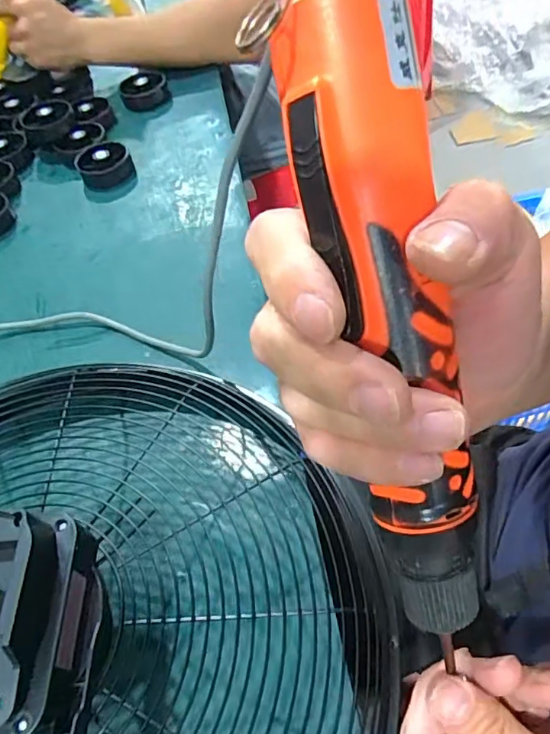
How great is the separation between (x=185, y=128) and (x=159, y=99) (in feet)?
0.307

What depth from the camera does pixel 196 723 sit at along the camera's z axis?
32.9 centimetres

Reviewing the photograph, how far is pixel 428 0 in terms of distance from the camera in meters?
1.983

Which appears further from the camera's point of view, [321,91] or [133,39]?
[133,39]

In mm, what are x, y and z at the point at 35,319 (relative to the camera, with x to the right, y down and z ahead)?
(-241, -45, 554)

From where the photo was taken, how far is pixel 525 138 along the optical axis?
189.6cm

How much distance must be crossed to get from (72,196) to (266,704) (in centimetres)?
61.3

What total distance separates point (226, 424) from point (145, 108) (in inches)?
21.58

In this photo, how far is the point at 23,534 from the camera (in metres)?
0.282

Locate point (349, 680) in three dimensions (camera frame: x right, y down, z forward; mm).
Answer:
(48, 201, 316)

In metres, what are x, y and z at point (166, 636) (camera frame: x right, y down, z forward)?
(-0.077, 0.190, 0.357)

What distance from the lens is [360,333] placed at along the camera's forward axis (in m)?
0.167

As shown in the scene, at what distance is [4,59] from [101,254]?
417 millimetres

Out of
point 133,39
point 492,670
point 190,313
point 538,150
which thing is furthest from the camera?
point 538,150

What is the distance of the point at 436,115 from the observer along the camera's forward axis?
215.4 cm

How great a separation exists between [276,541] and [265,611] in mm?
49

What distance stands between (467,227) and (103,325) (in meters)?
0.453

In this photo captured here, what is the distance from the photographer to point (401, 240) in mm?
160

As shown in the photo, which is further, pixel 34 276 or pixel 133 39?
pixel 133 39

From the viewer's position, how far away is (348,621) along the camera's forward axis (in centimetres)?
33.7

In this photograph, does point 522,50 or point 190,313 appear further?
point 522,50

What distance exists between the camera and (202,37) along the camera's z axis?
0.823 m

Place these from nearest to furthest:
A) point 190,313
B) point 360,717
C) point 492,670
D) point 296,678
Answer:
1. point 492,670
2. point 360,717
3. point 296,678
4. point 190,313
